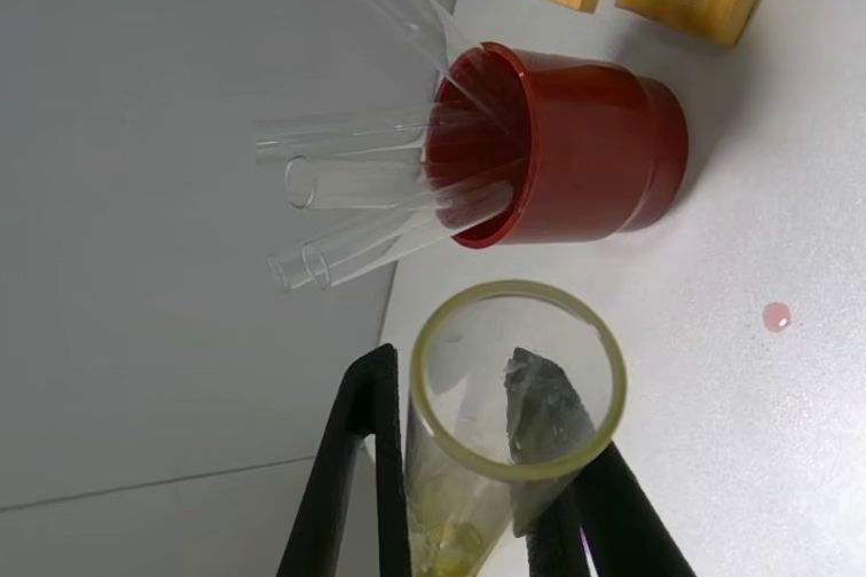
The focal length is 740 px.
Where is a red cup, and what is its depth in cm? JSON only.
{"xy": [593, 125], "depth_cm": 28.9}
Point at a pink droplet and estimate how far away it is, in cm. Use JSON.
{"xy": [777, 311], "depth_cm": 29.5}
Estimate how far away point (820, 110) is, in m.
0.27
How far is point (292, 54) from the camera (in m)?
0.44
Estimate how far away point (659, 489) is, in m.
0.36
